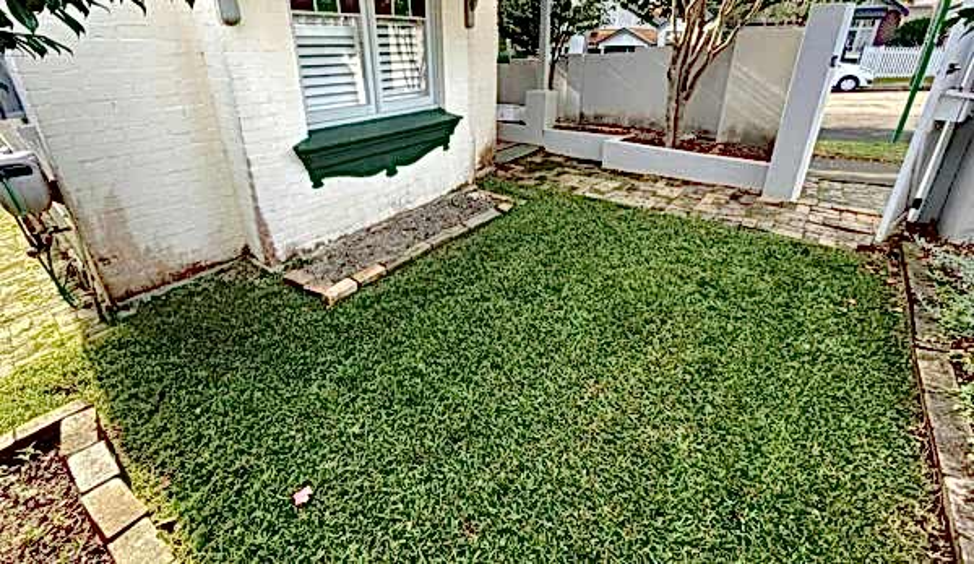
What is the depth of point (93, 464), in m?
1.93
